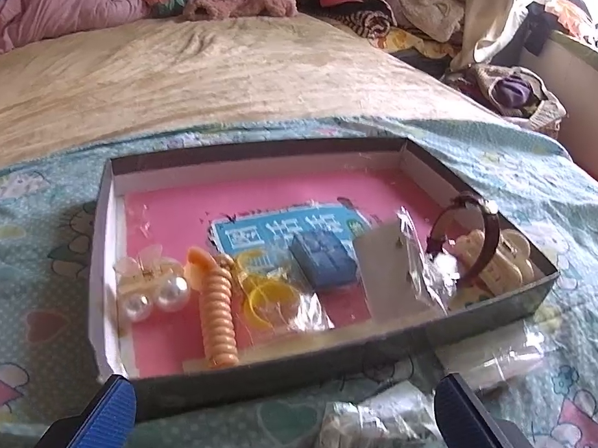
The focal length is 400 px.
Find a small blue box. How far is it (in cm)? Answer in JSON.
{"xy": [320, 255], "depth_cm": 24.9}
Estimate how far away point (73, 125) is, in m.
0.443
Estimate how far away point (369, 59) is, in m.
0.829
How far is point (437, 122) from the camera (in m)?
0.512
